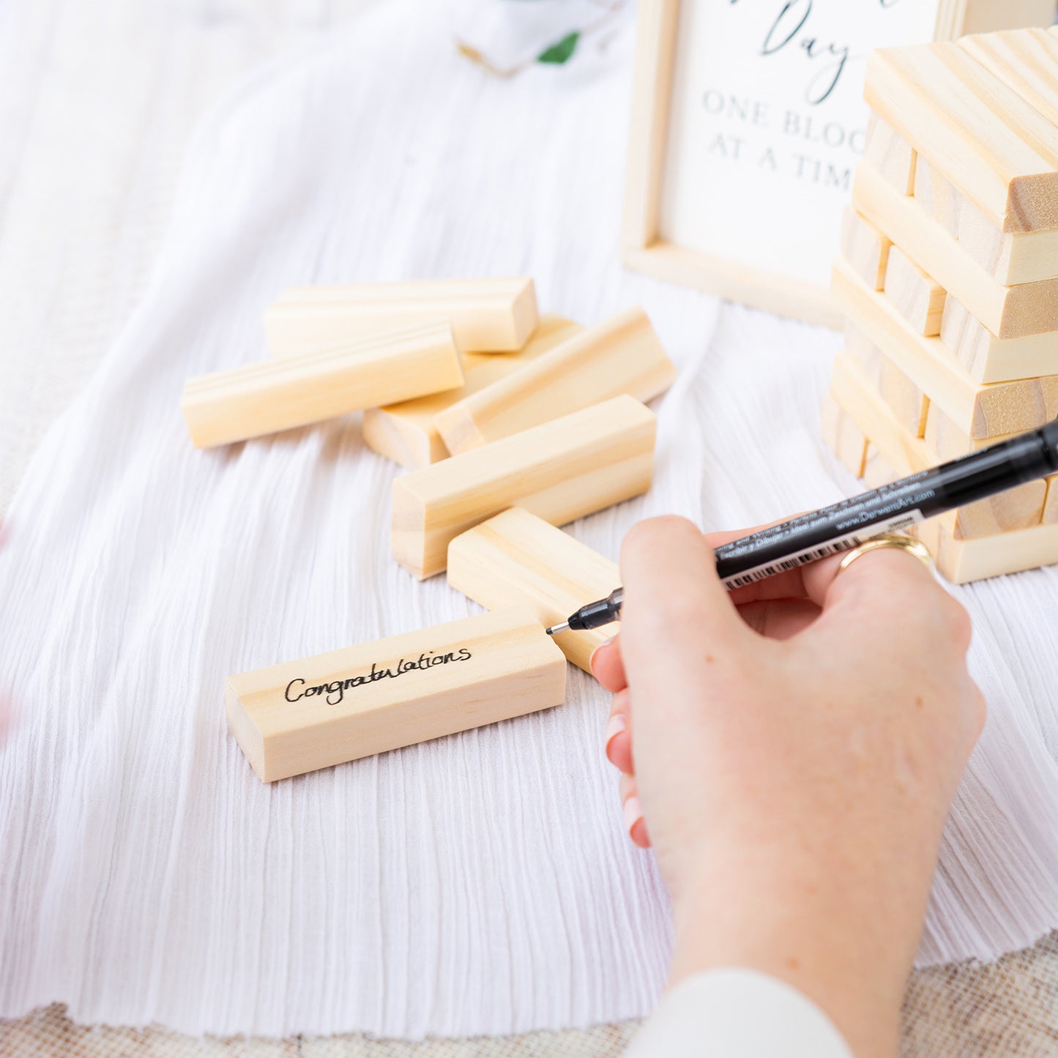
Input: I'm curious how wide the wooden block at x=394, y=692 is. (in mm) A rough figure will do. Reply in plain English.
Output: In reality, the wooden block at x=394, y=692 is 23 millimeters wide.
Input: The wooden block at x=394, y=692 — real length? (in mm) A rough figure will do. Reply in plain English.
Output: The span of the wooden block at x=394, y=692 along its longest direction is 72 millimeters.
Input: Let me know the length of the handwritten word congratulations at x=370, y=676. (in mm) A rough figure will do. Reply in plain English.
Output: The estimate for the length of the handwritten word congratulations at x=370, y=676 is 41 millimeters.
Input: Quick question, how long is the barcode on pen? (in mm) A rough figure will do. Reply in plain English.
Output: Measured end to end, the barcode on pen is approximately 42 millimeters.
